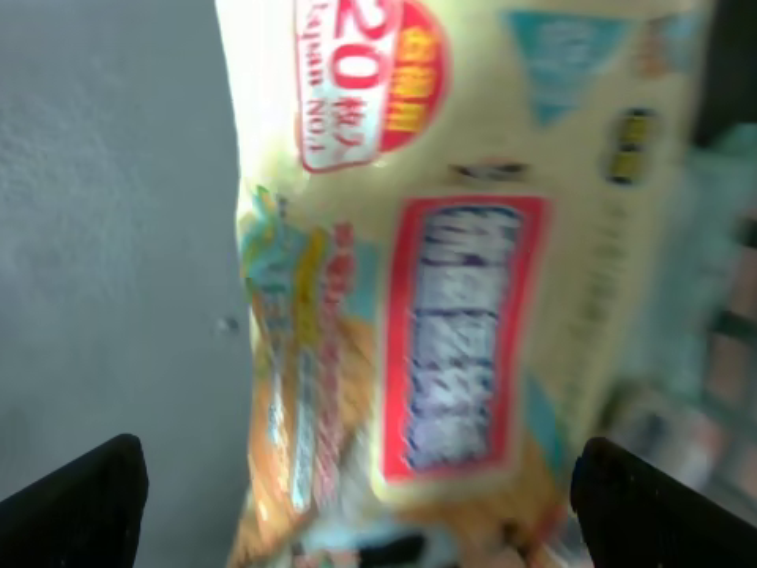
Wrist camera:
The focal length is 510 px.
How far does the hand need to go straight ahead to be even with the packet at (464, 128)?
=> 4.8 centimetres
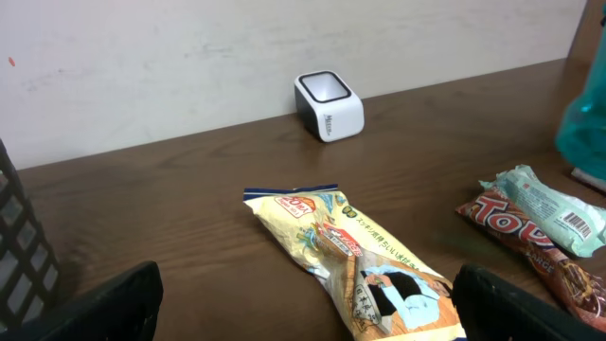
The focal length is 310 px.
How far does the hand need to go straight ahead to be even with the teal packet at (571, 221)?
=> 17.5 centimetres
